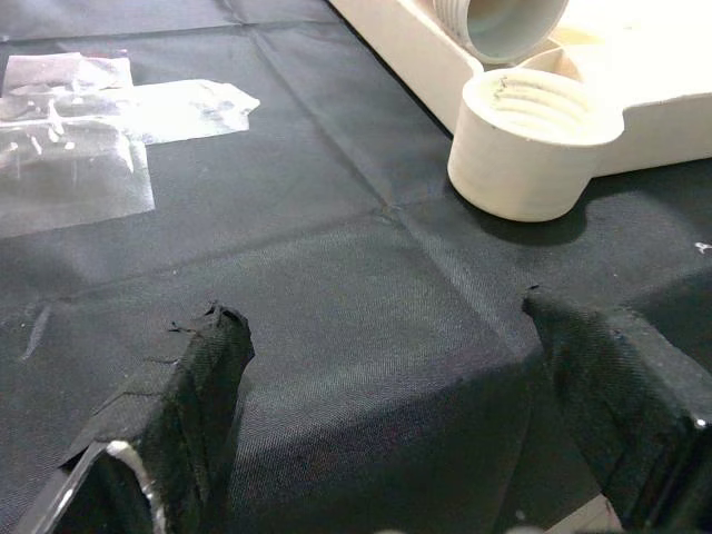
The spot at (367, 266) sits six inches from the camera.
The range from the camera to the spot at (337, 149) is eight inches.
In this image, the depth of the spot at (523, 166) is roughly six inches.
